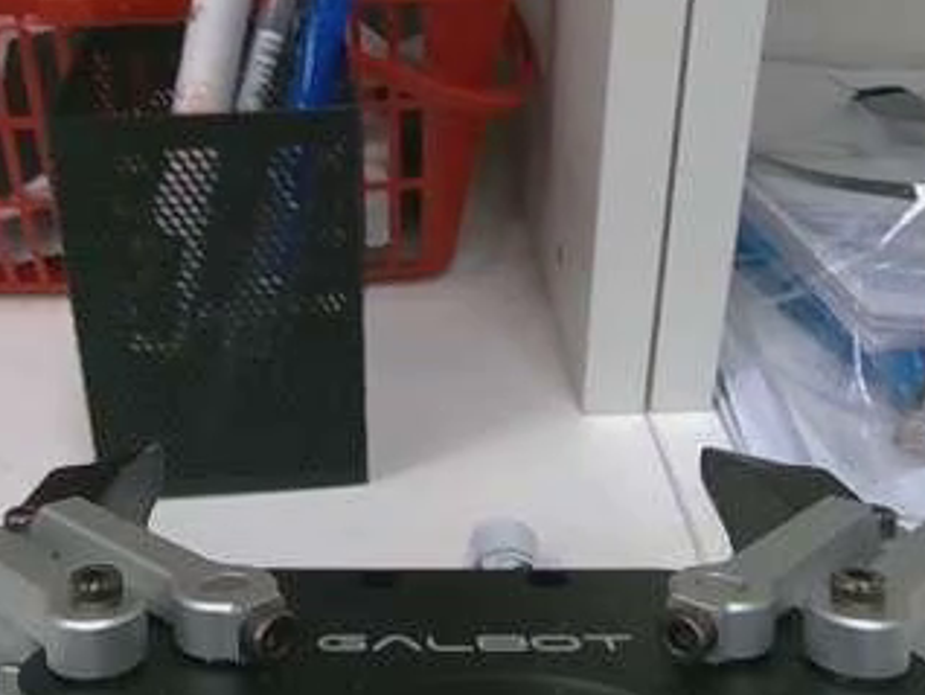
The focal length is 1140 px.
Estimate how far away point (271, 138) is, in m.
0.262
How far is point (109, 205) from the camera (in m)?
0.265
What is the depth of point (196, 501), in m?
0.304
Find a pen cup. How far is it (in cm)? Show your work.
Location: (213, 289)
Opposite edges: (69, 263), (363, 253)
Size in the image = √((363 − 69)² + (263 − 253)²) = 294 px
Physical size ≈ 7.0 cm
Distance from the camera = focal length × physical size / size in the image = 1140 × 7.0 / 294 = 27.1 cm
